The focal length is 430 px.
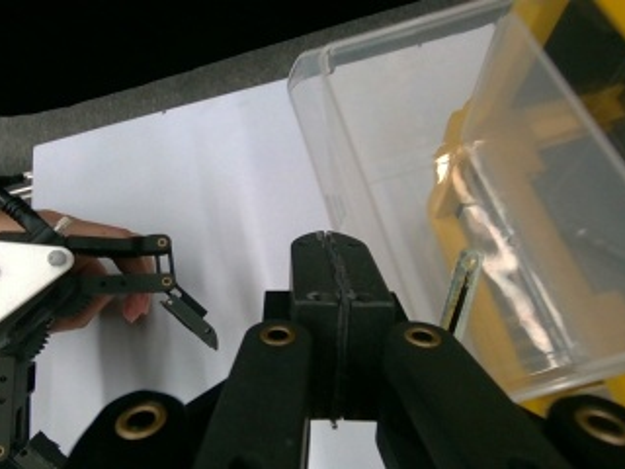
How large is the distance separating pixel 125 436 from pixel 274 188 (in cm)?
31.1

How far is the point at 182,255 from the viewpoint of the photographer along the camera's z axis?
1.100ft

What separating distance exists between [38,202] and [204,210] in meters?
0.15

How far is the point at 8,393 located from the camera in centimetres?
20.2

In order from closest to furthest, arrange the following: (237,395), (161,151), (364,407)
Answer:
(237,395), (364,407), (161,151)

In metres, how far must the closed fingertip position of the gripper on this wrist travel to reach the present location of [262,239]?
0.23

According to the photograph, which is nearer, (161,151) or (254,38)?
(161,151)

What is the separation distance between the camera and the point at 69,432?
0.923 feet

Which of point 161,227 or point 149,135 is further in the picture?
point 149,135

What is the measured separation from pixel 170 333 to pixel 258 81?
1116mm

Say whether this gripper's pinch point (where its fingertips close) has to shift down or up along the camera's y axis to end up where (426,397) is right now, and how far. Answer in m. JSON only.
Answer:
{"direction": "down", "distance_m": 0.017}

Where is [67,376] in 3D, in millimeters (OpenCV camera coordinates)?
(-179, 104, 297)

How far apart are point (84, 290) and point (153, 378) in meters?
0.10

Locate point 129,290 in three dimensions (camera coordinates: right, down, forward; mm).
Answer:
(-101, 31, 228)

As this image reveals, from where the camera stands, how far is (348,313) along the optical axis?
0.08 metres

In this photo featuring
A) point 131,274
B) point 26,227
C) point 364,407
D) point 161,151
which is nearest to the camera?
point 364,407

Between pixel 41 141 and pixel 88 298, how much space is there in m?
1.25

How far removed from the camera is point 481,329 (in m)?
0.27

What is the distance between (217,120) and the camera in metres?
0.39

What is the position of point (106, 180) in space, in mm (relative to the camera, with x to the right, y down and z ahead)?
(-185, -48, 368)

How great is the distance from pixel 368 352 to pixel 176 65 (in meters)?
1.29

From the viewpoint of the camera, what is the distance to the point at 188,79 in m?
1.29

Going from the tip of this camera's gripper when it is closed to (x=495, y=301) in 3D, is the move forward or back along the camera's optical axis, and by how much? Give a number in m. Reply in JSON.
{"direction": "forward", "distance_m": 0.143}

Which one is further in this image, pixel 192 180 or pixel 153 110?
pixel 153 110

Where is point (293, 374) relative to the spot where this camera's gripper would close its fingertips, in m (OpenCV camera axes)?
(-0.004, 0.015, -0.048)

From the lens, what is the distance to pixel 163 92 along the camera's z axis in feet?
4.17

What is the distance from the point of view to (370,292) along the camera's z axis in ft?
0.28
